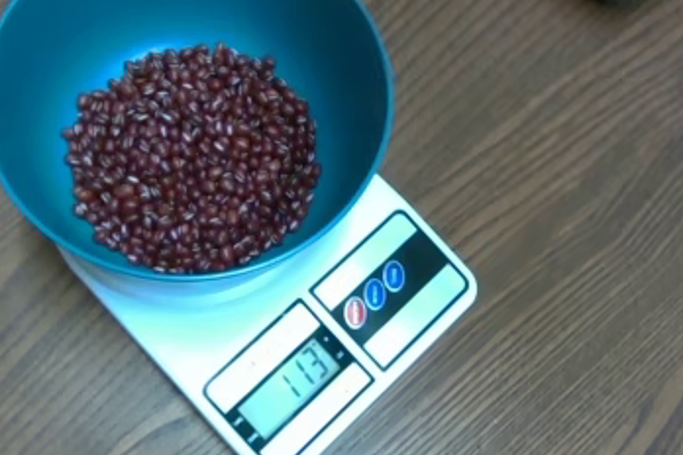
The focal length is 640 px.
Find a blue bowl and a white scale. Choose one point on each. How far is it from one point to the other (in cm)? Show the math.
Blue bowl: at (108, 8), depth ~ 30.0 cm
White scale: at (281, 344), depth ~ 31.2 cm
Gap across the image ~ 17.9 cm
Depth gap = 31.2 - 30.0 = 1.2 cm
Total distance = sqrt(gap across the image**2 + depth gap**2) = sqrt(17.9**2 + 1.2**2) = 17.9 cm
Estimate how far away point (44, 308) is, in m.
0.333
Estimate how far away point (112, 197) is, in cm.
29.6
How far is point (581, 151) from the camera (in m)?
0.372
